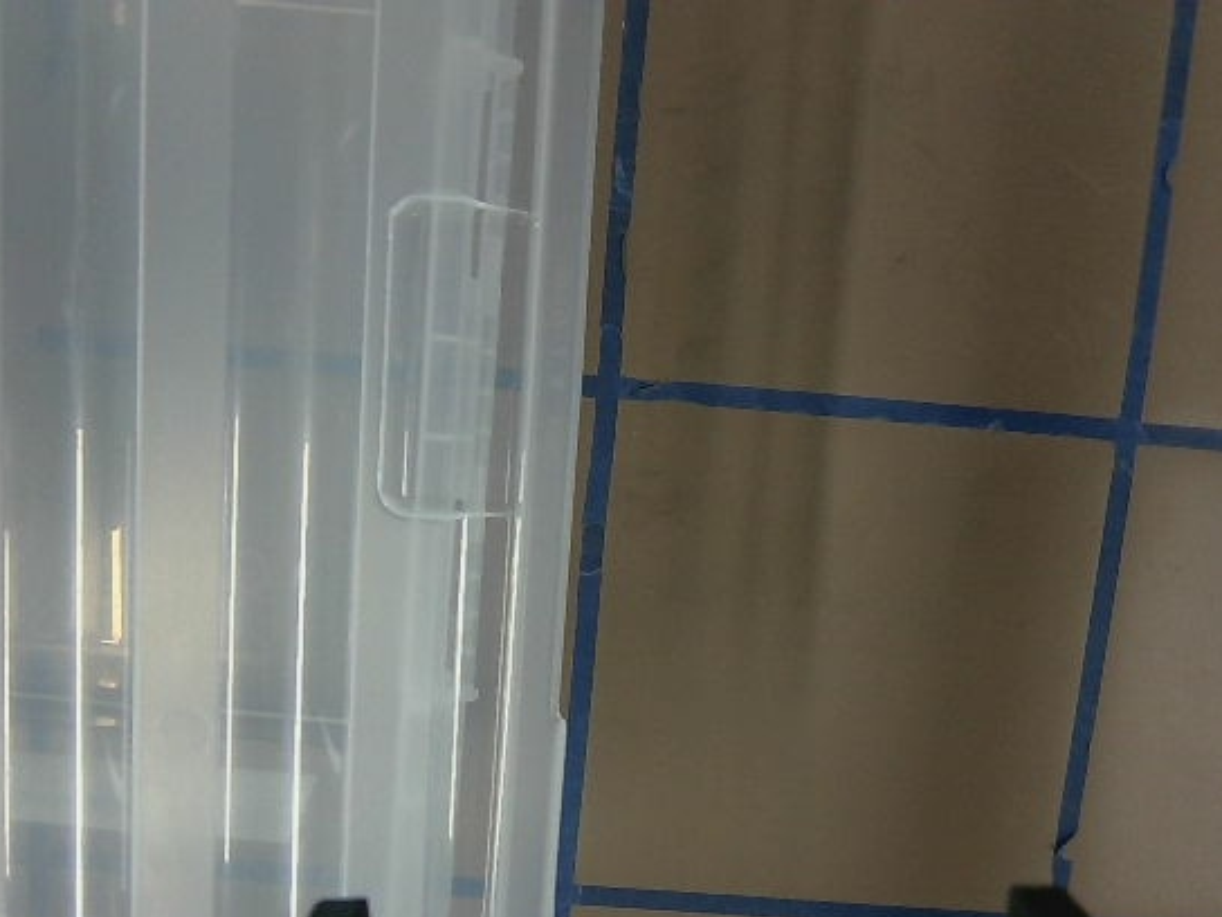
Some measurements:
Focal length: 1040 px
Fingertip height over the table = 312 millimetres
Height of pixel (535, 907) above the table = 162 millimetres
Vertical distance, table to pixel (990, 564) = 0 millimetres
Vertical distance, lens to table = 462 millimetres
